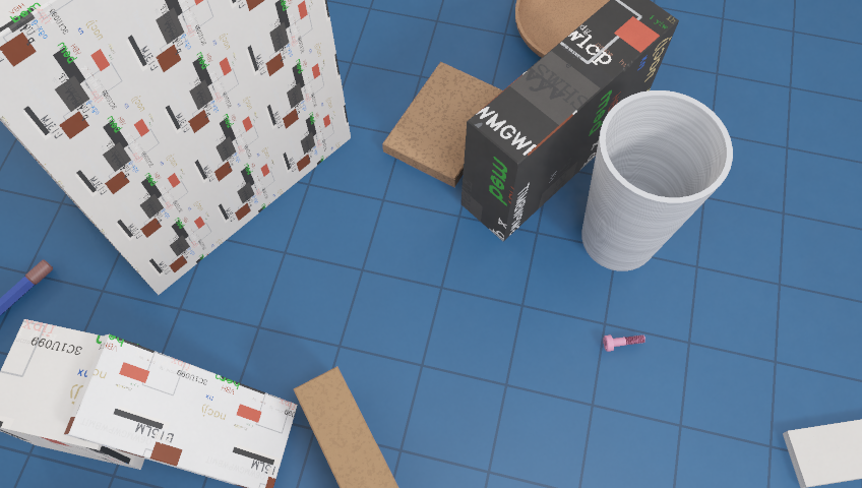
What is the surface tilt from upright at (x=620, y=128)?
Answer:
Around 5°
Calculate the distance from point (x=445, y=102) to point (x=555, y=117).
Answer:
Around 12.6 centimeters
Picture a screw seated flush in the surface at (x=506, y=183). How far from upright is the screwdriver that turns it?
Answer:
Around 90°
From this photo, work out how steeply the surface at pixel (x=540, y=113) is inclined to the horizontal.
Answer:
Around 0°
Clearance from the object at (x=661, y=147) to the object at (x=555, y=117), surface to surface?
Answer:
Around 1.7 centimeters
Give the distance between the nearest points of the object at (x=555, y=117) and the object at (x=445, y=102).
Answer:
Around 1.2 centimeters
